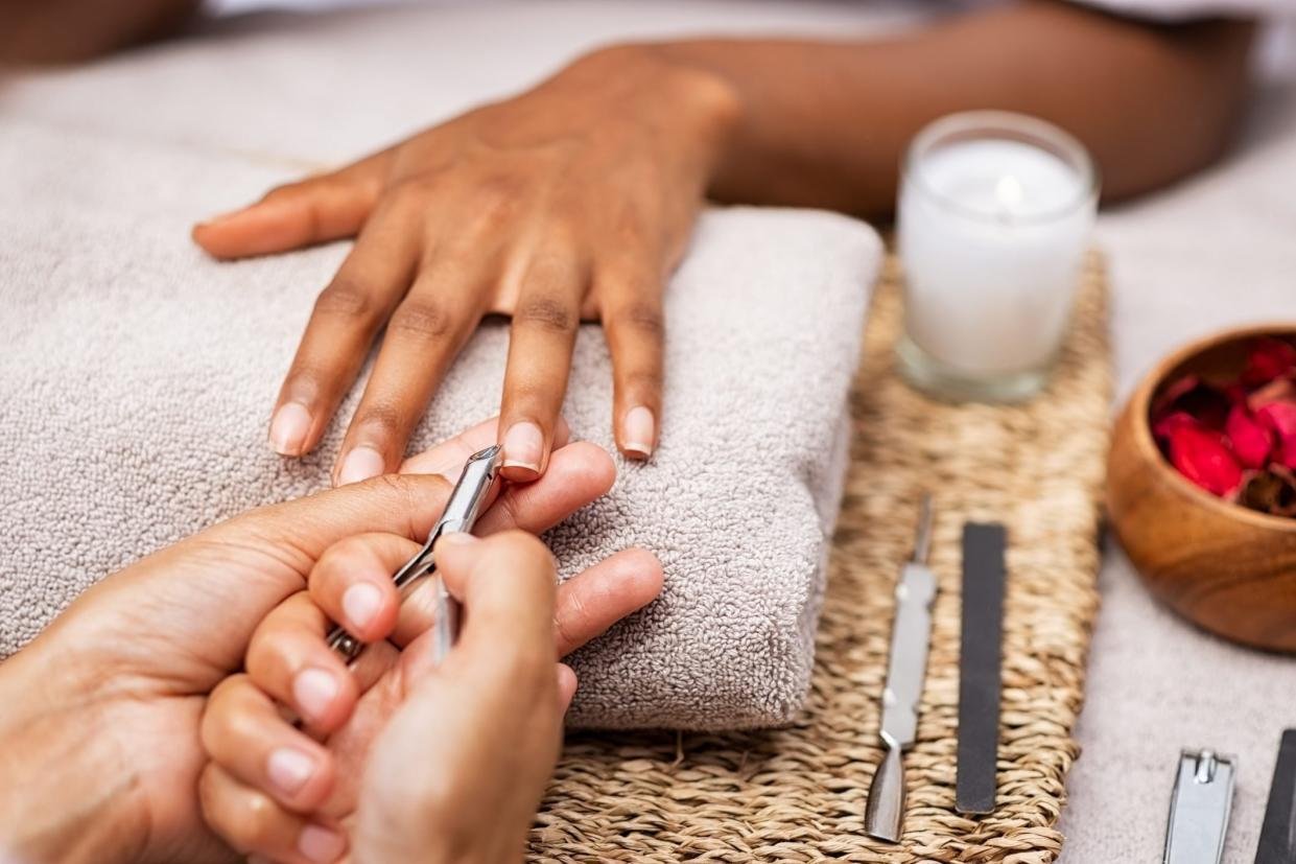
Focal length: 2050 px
Operator: Report the longest visible dimension of the candle glass jar near [990, 252]. Report lengths in cm.
Robot: 9.7
Operator: will need to grip the candle glass jar near [990, 252], how wide is it
Report lengths in cm.
Robot: 6.2
Operator: Do you know how wide the silver nail tool near [903, 685] is (cm)?
Robot: 1.0
